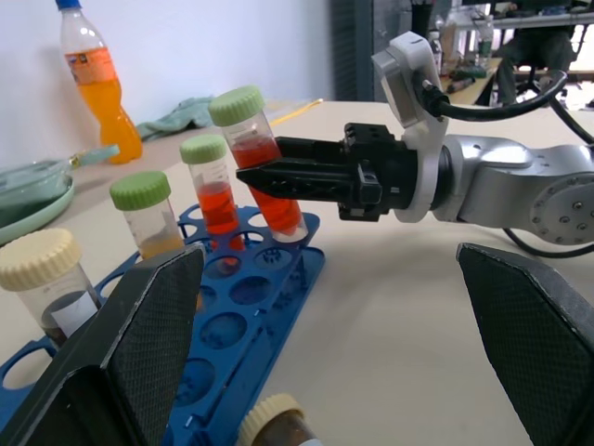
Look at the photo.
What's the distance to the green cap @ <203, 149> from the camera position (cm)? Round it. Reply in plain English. 26 centimeters or so.
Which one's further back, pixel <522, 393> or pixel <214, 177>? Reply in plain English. My answer is pixel <214, 177>.
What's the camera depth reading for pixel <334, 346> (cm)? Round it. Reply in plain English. Close to 25 centimeters.
